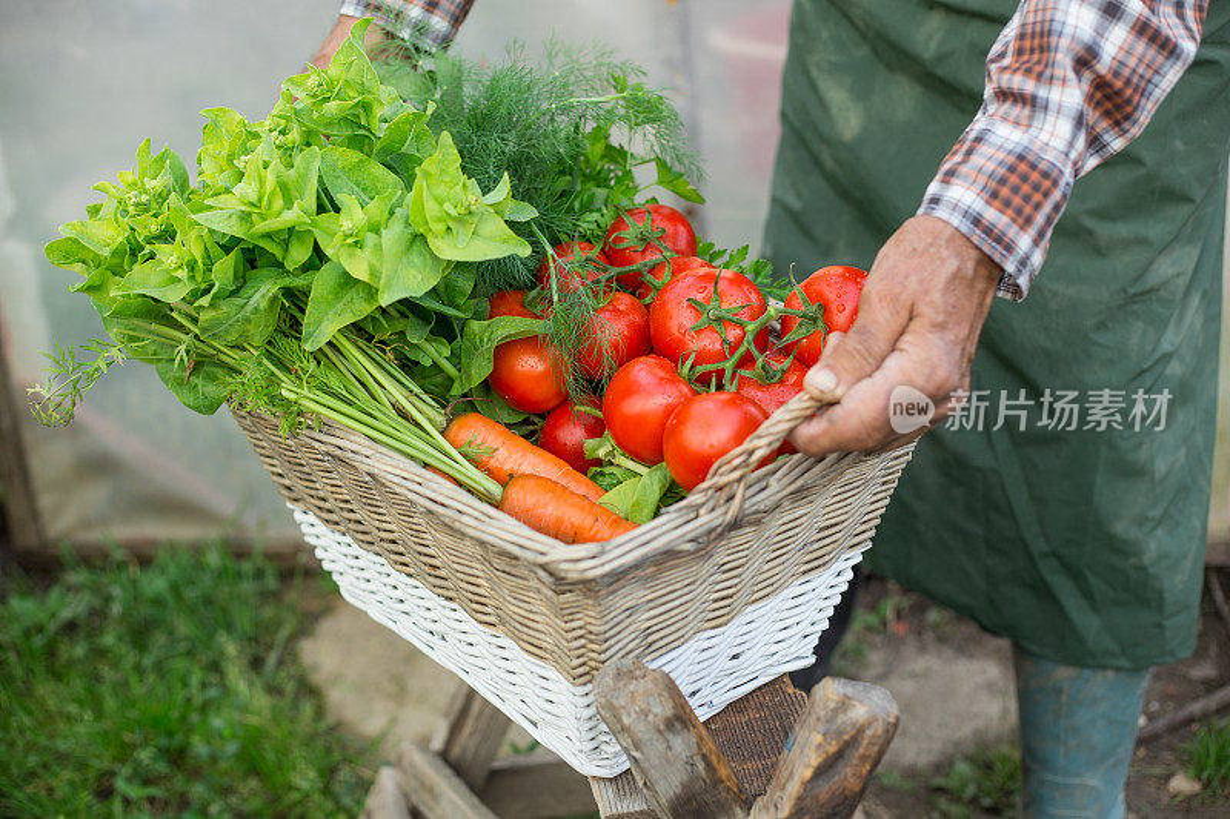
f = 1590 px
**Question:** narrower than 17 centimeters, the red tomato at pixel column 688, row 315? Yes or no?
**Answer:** yes

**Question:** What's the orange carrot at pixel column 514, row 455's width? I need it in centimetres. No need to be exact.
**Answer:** 3

